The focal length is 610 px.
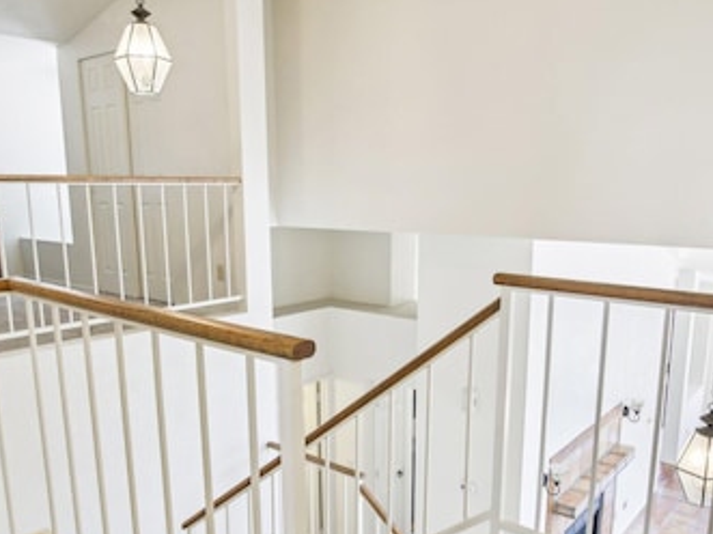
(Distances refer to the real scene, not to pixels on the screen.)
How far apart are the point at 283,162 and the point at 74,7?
2.06m

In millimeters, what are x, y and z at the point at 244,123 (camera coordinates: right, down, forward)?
(-734, -929, 4152)

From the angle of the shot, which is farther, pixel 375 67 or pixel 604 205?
pixel 375 67

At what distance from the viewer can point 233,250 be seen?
4298mm

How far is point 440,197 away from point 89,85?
3381mm

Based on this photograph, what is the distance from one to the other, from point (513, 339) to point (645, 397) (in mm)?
5669

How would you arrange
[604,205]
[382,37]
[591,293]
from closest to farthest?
[591,293] < [604,205] < [382,37]

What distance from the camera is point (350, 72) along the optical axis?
460 centimetres

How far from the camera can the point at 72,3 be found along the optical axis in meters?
5.07

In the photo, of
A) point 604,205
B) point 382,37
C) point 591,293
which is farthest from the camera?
point 382,37

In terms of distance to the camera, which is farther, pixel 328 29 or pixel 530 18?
pixel 328 29

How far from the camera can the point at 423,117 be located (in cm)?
421

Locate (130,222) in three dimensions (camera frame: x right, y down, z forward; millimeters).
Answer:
(-1882, -352, 5210)

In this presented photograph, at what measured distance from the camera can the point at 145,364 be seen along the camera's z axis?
3722mm

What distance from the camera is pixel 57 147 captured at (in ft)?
24.8

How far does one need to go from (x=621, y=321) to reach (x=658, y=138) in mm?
3209

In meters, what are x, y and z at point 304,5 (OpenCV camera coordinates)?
(-0.39, -1.96, 4.82)

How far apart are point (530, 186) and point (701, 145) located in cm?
93

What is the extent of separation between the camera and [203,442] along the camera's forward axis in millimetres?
1331

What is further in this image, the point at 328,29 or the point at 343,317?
the point at 343,317

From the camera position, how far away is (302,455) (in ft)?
3.60

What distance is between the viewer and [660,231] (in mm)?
3318

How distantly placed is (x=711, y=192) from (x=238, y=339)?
295 cm
